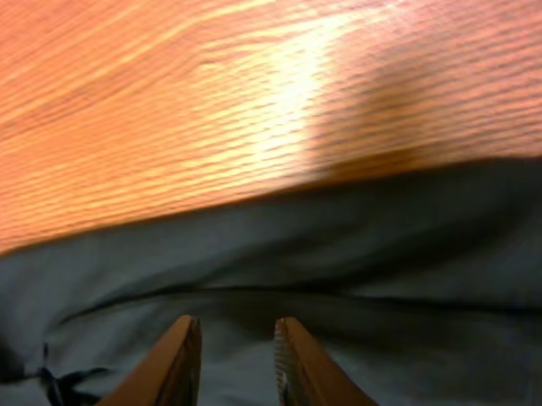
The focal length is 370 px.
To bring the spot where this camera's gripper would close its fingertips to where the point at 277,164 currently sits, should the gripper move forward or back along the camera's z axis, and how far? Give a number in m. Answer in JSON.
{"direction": "forward", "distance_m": 0.103}

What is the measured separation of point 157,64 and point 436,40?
0.449 feet

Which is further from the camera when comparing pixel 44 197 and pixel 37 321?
pixel 37 321

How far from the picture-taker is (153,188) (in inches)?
8.73

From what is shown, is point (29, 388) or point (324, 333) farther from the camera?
point (29, 388)

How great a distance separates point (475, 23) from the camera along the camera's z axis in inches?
6.23

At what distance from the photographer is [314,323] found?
0.220m

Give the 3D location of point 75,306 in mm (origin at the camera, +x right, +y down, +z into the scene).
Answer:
(-151, 80, 269)

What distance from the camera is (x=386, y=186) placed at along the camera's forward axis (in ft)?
0.618

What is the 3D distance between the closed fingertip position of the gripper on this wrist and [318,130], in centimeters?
12.1

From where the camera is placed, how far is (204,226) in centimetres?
22.1

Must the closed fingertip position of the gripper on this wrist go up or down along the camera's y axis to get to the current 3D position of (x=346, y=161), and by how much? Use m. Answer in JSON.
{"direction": "up", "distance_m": 0.055}

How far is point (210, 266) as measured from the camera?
9.03 inches

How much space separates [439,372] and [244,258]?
0.403ft

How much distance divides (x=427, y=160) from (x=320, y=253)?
0.073 m

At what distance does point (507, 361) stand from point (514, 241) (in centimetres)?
6.3

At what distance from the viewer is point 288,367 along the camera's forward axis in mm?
79

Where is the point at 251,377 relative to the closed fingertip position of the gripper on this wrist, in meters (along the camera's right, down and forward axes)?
(-0.004, 0.082, 0.149)

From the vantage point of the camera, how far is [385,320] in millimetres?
211

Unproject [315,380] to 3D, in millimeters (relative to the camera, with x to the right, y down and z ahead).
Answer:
(7, 29, 61)

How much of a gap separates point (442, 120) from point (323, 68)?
59 mm

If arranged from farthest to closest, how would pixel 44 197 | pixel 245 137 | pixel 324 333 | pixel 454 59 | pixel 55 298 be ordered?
pixel 55 298
pixel 44 197
pixel 324 333
pixel 245 137
pixel 454 59

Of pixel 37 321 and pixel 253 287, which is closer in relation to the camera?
pixel 253 287

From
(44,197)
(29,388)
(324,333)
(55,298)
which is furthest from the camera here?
(29,388)

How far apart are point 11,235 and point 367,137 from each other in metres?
0.269

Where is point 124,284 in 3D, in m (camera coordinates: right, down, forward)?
(-0.103, 0.058, 0.250)

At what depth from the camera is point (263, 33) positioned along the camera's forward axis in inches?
7.00
